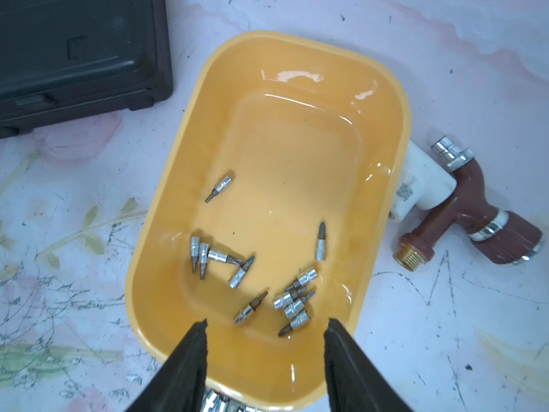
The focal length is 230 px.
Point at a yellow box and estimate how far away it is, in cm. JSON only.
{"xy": [297, 119], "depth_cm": 23.5}
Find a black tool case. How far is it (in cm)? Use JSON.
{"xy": [38, 62], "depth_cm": 20.0}
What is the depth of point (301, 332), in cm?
21.1
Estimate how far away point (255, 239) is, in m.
0.23
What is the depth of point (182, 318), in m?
0.20
